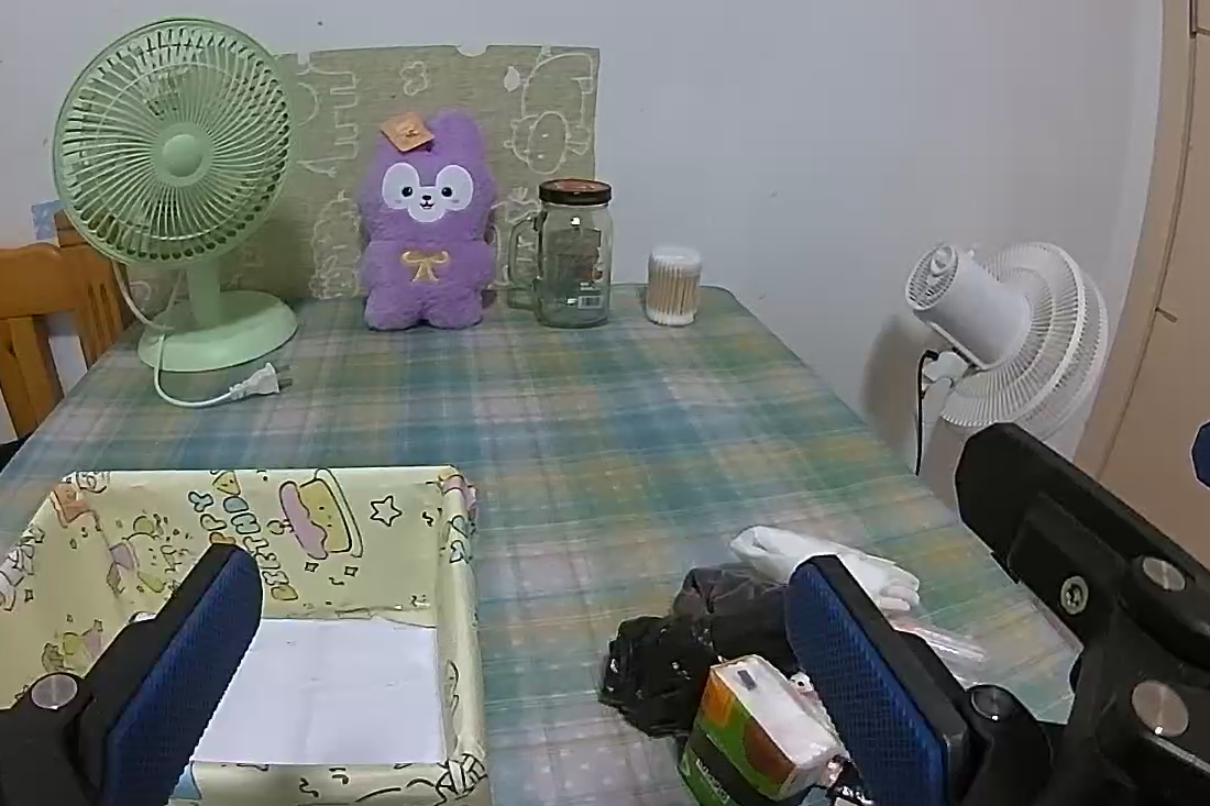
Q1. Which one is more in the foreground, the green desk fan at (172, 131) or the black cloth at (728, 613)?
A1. the black cloth

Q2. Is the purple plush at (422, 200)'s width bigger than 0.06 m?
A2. yes

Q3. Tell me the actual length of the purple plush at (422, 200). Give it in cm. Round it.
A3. approximately 19 cm

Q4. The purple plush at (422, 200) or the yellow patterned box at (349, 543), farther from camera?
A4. the purple plush

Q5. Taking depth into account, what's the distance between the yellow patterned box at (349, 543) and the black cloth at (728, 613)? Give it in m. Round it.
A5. approximately 0.17 m

